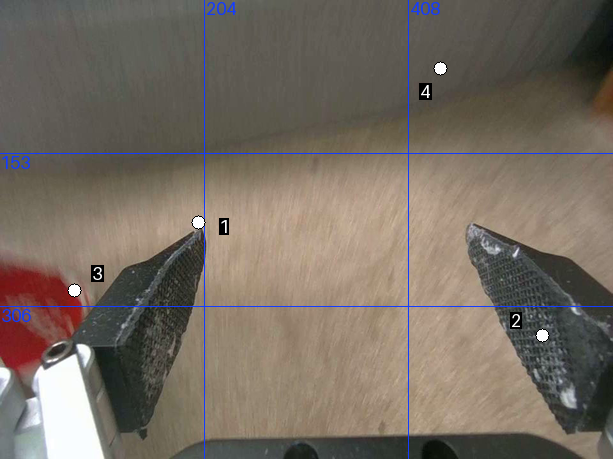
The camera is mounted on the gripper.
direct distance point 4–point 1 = 41.0 cm.
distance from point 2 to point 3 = 42.8 cm.
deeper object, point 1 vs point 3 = Point 1.
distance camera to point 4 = 48.3 cm.
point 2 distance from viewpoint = 8.7 cm.
